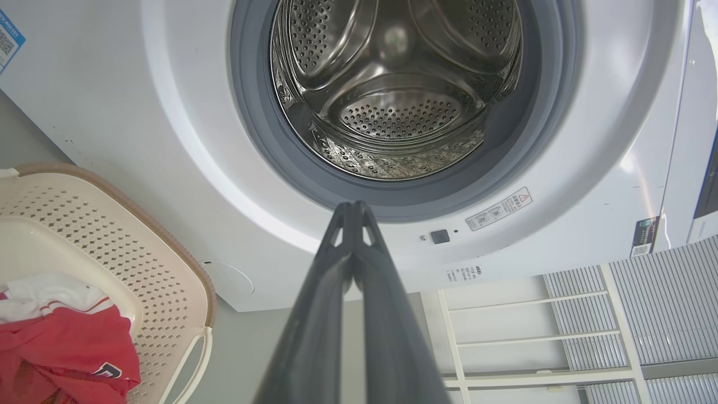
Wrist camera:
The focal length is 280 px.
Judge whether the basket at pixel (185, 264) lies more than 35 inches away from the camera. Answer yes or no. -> No
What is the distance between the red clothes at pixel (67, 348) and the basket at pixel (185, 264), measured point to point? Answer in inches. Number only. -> 6.0
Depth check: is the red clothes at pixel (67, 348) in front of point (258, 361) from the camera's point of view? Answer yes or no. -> Yes
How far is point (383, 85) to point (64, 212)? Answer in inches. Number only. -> 24.3
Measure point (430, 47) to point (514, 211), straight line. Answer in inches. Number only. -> 16.7
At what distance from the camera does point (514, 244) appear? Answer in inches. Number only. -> 14.0
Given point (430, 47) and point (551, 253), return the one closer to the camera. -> point (551, 253)
